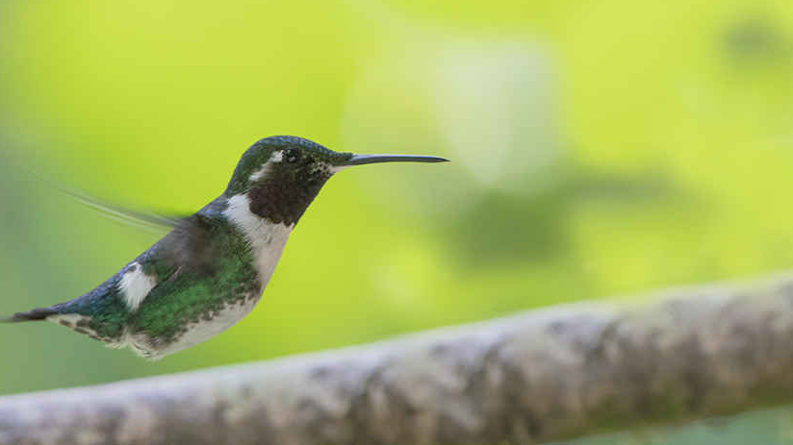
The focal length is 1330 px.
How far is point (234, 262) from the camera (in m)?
0.199
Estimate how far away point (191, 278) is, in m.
0.202
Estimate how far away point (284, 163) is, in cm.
20.3
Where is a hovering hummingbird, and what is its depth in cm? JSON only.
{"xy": [206, 255], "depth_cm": 20.3}
